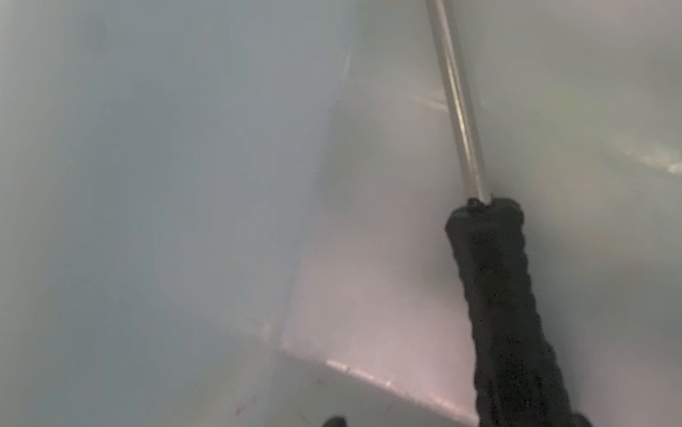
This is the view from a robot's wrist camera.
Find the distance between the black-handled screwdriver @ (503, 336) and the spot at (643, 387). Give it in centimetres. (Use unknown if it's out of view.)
About 3.5 centimetres apart.
